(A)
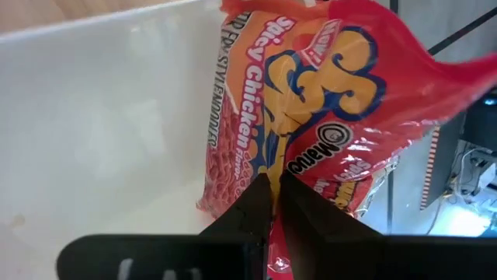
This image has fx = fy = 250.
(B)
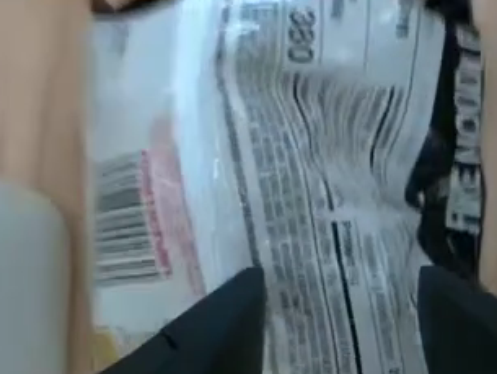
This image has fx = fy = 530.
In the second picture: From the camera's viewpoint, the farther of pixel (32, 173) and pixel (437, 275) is pixel (32, 173).
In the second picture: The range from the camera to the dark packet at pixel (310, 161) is 113 millimetres.
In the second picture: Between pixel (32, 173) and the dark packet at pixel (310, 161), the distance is 122 millimetres.
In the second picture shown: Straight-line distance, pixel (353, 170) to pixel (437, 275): 31 millimetres.
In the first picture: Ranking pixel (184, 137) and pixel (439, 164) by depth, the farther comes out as pixel (439, 164).
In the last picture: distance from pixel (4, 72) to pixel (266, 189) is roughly 142 millimetres
